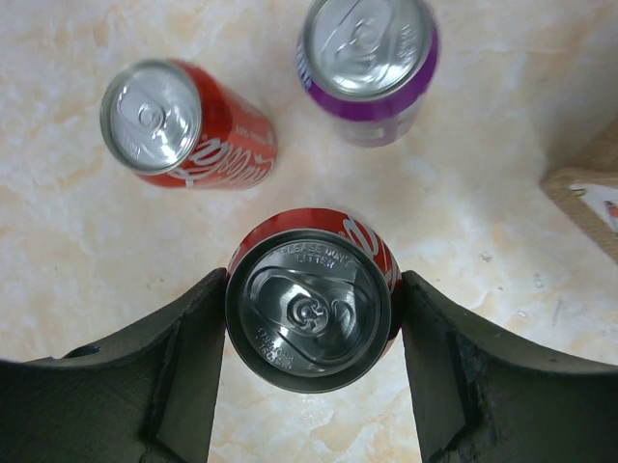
Question: What's the distance to the spot at pixel 350,319 from the camera position?
a) 0.25m b) 0.06m c) 0.12m
Answer: c

Question: Does the camera see the spot at pixel 141,217 from a shorter distance than the spot at pixel 550,366?
a) Yes b) No
Answer: b

Question: How much more remote from the camera is the spot at pixel 100,266 than the spot at pixel 341,332?
a) 0.13m b) 0.20m
Answer: b

Question: Which of the spot at pixel 347,29 and the spot at pixel 81,16 is the camera farther from?
a) the spot at pixel 347,29 b) the spot at pixel 81,16
Answer: b

Question: Distance of the spot at pixel 141,217 relative to the spot at pixel 347,29?
a) 0.12m b) 0.23m
Answer: b

